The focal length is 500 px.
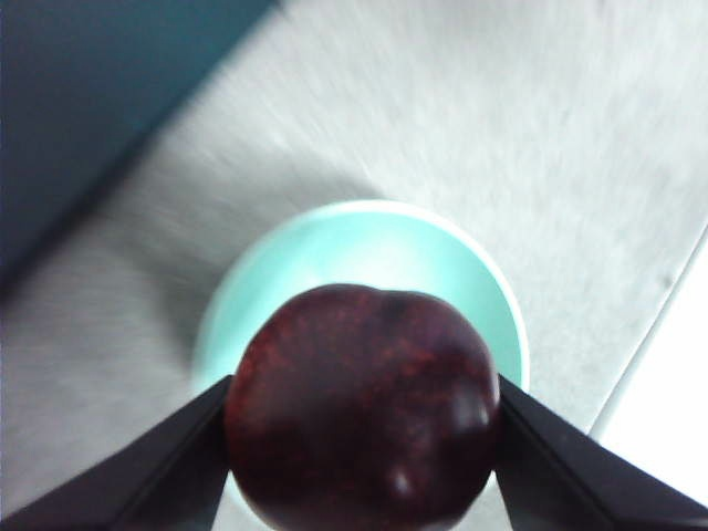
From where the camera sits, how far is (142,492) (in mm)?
77

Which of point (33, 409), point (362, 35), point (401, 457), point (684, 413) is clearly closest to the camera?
point (401, 457)

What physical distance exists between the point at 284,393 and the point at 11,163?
7.13 inches

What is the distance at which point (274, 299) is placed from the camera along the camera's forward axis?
21.2cm

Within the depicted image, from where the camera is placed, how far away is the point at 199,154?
0.226 metres

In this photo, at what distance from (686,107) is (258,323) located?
27.1cm

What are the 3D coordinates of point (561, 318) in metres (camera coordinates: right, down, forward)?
(0.103, 0.027, 0.260)

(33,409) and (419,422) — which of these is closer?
(419,422)

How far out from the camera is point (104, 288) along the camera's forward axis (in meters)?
0.212

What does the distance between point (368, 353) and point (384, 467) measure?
0.020 metres

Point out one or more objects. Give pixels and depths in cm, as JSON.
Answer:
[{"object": "teal bowl", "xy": [366, 239], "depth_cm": 22.2}, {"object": "plum", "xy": [364, 407], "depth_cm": 9.1}]

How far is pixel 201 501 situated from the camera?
9.9 cm

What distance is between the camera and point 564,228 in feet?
0.872

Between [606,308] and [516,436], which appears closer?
[516,436]

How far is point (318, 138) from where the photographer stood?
0.239 metres

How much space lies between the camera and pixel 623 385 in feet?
0.875

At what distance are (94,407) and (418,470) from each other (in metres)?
0.169

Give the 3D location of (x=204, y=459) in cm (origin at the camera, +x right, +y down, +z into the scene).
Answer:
(-3.1, 3.8, 9.8)
